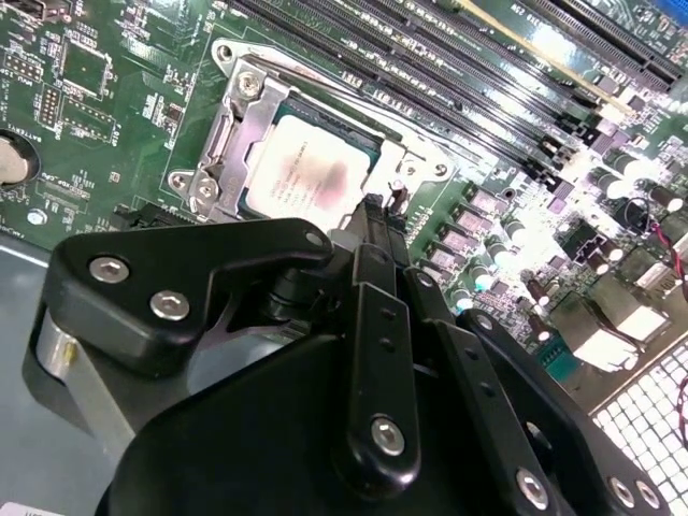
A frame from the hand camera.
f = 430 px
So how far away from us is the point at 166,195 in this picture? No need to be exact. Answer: I'd estimate 18 centimetres.
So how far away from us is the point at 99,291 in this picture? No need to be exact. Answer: I'd estimate 7 centimetres.
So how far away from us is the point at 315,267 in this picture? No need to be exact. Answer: I'd estimate 11 centimetres.
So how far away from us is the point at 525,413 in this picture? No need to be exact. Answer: I'd estimate 10 centimetres.
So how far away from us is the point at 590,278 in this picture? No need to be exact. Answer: I'd estimate 20 centimetres.
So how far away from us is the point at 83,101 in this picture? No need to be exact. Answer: I'd estimate 16 centimetres.
